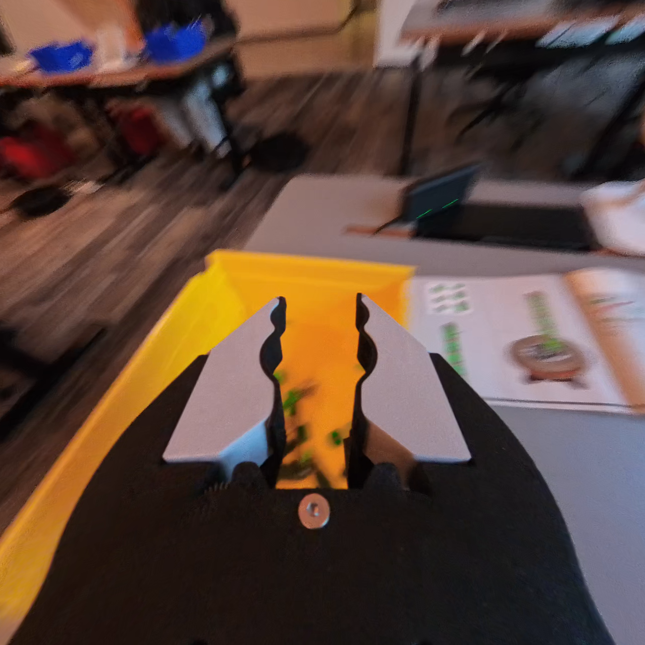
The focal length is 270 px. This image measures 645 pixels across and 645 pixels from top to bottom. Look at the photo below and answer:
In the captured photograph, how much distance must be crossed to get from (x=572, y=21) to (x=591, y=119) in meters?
1.757

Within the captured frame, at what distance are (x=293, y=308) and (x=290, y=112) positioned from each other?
3434 millimetres

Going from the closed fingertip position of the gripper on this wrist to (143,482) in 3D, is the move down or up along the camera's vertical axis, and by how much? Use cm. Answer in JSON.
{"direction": "down", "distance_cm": 4.9}

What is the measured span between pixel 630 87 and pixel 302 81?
11.006ft

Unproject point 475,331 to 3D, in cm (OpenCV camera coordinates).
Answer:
(18.2, 1.0, 32.1)

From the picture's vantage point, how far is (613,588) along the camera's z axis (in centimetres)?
19.0

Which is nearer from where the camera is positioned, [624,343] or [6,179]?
[624,343]

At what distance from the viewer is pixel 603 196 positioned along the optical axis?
17.06 inches

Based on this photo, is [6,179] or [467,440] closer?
[467,440]

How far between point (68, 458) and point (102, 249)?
2.131 metres

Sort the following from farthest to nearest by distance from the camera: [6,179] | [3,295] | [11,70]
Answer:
[6,179] > [11,70] > [3,295]

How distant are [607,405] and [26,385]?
6.108ft

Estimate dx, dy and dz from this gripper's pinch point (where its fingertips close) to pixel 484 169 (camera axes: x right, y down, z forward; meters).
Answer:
(1.108, -1.031, 1.696)

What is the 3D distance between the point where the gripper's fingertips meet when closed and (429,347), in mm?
209

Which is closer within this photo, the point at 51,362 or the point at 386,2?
the point at 51,362

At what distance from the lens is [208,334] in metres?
0.297

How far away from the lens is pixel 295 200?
535mm

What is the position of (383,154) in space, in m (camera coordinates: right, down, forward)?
(0.480, -1.324, 2.130)

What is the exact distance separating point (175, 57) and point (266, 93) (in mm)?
2376

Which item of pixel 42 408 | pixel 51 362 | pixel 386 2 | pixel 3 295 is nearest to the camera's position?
pixel 42 408

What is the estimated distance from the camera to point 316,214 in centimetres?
49.7

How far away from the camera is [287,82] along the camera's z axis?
3.585m

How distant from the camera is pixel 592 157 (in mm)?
1527

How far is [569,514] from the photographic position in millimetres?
216

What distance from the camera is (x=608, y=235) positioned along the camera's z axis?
38.3 centimetres

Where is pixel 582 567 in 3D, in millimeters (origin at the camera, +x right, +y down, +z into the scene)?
(190, 179, 198)

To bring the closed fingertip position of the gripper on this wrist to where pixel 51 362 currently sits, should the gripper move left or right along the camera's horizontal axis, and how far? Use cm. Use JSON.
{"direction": "left", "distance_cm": 127.5}
